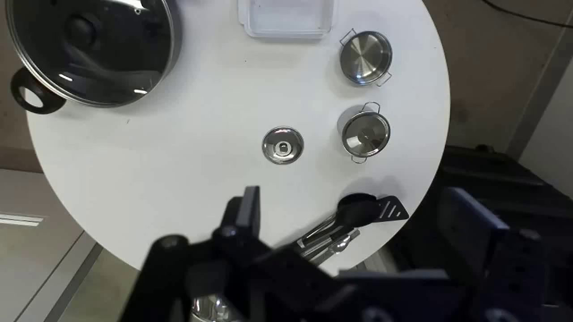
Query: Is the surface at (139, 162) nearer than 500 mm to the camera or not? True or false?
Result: false
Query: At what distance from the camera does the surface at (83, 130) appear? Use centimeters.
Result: 70.0 cm
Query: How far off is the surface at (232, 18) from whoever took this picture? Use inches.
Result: 24.4 in
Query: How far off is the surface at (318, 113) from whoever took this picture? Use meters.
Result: 0.703 m
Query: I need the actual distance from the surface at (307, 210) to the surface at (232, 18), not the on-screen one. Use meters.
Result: 0.462 m
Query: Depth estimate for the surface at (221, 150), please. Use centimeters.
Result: 72.9 cm
